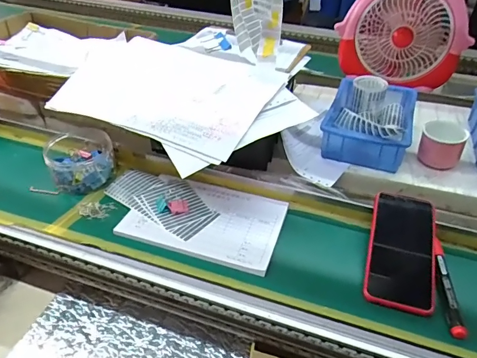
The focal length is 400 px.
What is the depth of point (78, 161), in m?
0.601
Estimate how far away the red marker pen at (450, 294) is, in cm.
47.5
